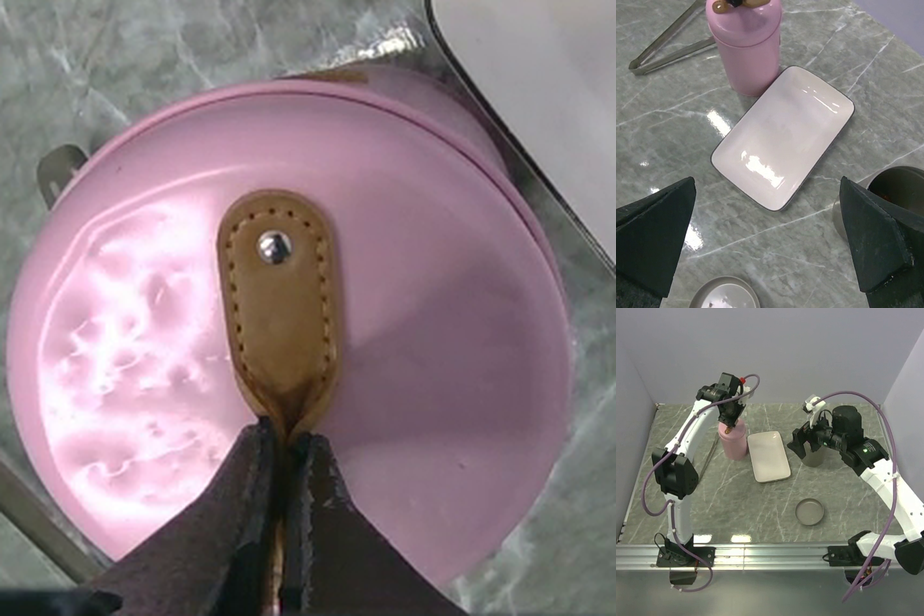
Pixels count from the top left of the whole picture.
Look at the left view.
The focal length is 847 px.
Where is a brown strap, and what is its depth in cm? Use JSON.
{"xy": [280, 310], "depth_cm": 14.6}
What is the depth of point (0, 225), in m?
0.339
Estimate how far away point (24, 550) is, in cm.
39.6
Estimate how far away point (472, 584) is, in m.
0.362
